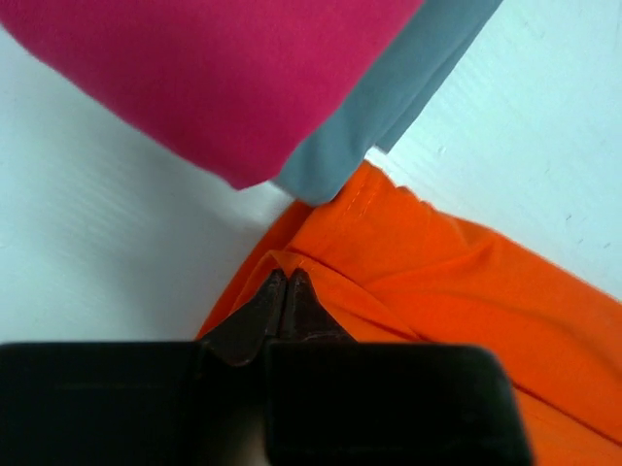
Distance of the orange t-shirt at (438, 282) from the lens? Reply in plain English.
The orange t-shirt at (438, 282) has a depth from the camera of 19.9 cm.

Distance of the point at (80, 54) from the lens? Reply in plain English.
The point at (80, 54) has a depth from the camera of 9.6 cm.

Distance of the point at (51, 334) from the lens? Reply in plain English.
The point at (51, 334) has a depth from the camera of 17.6 cm.

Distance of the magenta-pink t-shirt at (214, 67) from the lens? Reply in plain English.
The magenta-pink t-shirt at (214, 67) has a depth from the camera of 10.2 cm.

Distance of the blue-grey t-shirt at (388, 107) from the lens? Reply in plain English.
The blue-grey t-shirt at (388, 107) has a depth from the camera of 14.0 cm.

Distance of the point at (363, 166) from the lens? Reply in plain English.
The point at (363, 166) has a depth from the camera of 17.4 cm.

